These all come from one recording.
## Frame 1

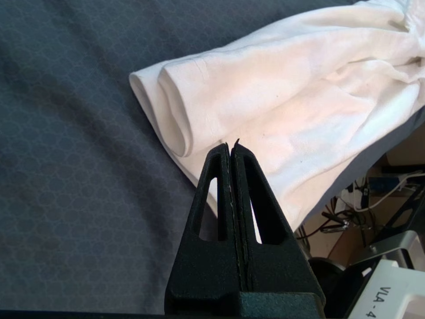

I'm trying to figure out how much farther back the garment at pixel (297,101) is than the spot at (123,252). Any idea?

3.7 in

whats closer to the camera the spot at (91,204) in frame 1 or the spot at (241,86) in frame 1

the spot at (91,204) in frame 1

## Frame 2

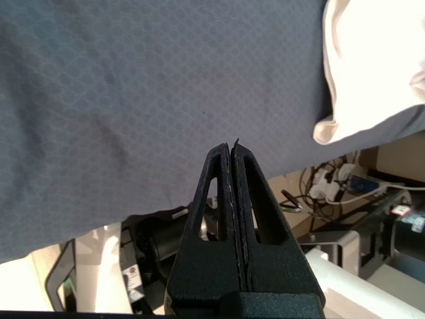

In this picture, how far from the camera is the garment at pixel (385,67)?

13.2 in

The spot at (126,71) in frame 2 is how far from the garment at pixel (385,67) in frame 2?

12.0 in

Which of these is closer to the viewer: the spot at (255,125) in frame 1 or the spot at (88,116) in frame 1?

the spot at (88,116) in frame 1

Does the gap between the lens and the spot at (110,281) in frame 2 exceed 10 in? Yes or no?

yes

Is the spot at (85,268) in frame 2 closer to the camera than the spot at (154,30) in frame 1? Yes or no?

no

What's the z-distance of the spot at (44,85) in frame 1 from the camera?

5.5 in

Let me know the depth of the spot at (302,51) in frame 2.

10.2 in

